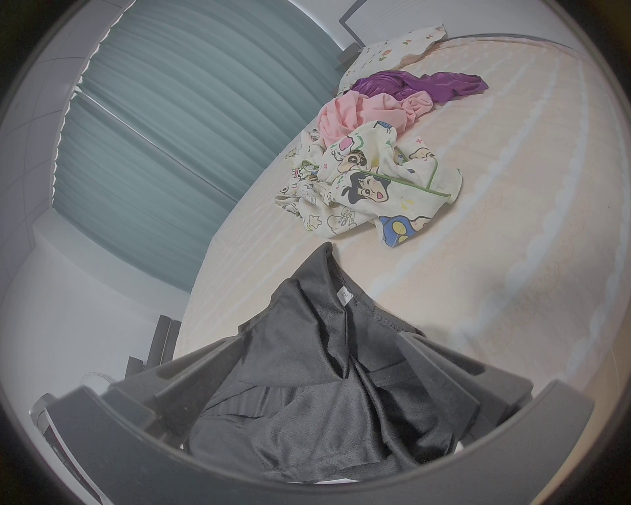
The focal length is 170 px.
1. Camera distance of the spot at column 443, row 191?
12.7cm or so.
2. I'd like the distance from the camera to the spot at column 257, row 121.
117.4cm or so.
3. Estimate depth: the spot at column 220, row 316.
About 39.5cm.
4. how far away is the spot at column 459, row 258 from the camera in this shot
Close to 11.3cm.
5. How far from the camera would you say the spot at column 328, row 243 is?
21.4cm from the camera.
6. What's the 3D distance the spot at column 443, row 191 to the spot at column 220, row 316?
That's roughly 50.3cm.
